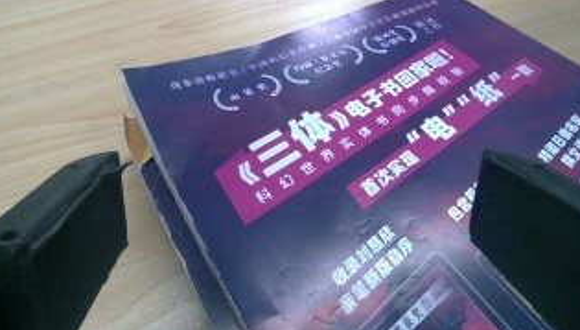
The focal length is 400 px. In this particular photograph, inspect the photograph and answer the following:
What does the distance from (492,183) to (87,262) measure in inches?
3.41

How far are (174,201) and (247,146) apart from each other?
34 mm

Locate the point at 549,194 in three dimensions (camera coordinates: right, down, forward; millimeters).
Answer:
(47, 5, 77)

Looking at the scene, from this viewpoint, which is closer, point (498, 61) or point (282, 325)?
point (282, 325)

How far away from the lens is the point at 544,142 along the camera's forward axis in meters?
0.161

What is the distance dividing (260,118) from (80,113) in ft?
0.350

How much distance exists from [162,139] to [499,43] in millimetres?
165

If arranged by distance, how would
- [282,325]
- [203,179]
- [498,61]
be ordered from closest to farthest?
[282,325]
[203,179]
[498,61]

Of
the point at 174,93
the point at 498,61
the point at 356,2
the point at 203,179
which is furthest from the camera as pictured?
the point at 356,2

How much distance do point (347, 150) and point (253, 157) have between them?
35 millimetres

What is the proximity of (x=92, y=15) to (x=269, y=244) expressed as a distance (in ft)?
0.713

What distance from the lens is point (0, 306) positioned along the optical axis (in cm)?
5.8

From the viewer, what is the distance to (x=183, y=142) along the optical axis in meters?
0.147

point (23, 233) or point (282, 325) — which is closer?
point (23, 233)

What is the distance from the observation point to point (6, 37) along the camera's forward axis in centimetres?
23.5

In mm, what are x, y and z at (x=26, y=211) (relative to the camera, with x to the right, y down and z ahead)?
(-46, 8, 65)

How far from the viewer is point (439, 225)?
0.138m

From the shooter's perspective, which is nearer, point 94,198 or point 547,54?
point 94,198

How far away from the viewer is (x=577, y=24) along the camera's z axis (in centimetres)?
26.8

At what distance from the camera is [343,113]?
0.164m

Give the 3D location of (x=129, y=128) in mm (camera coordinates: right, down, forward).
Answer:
(-67, -15, 161)

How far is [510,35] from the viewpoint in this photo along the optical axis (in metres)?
0.202

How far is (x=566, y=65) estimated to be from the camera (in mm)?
191
